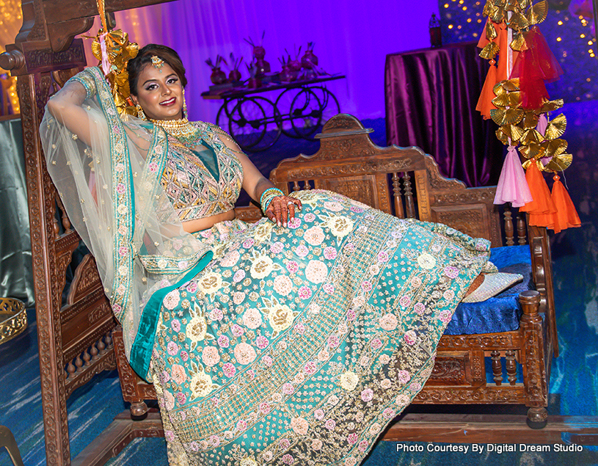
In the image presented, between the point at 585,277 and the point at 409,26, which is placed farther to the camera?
the point at 409,26

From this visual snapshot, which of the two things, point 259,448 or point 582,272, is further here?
point 582,272

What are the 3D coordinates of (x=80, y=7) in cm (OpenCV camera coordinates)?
(-88, -90, 234)

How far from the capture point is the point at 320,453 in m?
2.03

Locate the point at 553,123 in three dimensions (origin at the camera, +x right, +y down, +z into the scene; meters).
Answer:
(0.99, -0.43, 2.27)

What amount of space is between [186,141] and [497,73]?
133 cm

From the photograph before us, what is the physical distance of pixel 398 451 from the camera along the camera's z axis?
232 centimetres

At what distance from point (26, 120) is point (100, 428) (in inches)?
57.5

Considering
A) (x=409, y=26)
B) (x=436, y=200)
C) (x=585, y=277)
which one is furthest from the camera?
(x=409, y=26)

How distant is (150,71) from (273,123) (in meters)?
5.76

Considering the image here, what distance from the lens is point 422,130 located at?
13.5 feet

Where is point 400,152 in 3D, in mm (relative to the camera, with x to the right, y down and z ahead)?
(502, -397, 2863)

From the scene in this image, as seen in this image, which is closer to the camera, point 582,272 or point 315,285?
point 315,285

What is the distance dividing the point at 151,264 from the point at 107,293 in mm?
199

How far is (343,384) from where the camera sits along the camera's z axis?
2.03 m

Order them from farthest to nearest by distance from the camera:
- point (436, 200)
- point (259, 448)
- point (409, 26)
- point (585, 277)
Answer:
point (409, 26)
point (585, 277)
point (436, 200)
point (259, 448)

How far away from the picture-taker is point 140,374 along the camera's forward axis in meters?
2.28

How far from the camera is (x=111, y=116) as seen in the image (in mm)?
2219

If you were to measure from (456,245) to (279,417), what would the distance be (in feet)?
2.98

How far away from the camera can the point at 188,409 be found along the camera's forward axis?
2.11 meters

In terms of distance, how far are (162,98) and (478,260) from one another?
1.44 meters

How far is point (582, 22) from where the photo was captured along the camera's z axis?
777cm

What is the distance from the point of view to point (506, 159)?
7.86 feet
